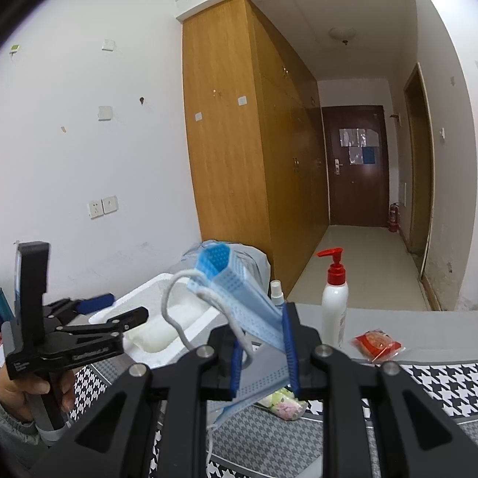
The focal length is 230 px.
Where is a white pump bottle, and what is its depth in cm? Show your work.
Location: (334, 305)
Edges: (321, 298), (348, 297)
Apparent size = √((348 − 321)² + (298 − 297)²) = 27 px
True size ≈ 4.0 cm
Depth = focal length × true size / apparent size = 230 × 4.0 / 27 = 34.1 cm
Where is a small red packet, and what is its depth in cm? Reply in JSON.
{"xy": [375, 339], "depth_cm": 34.9}
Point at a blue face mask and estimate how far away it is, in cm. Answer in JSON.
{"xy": [234, 290], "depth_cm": 10.5}
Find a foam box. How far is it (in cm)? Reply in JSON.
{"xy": [141, 294], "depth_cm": 33.0}
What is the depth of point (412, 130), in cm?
185.5
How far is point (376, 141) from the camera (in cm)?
297.6
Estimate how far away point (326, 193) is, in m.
3.526
